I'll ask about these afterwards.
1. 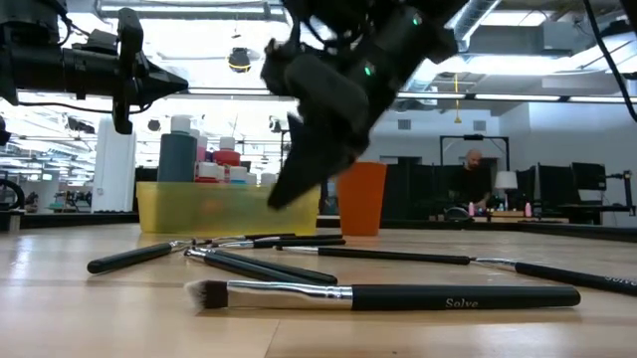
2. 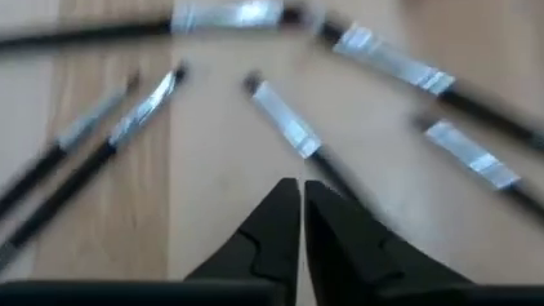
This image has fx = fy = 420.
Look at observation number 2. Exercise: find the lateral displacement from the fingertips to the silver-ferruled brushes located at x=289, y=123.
Maybe 1 millimetre to the left.
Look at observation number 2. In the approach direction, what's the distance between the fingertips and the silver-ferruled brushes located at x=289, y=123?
44 millimetres more.
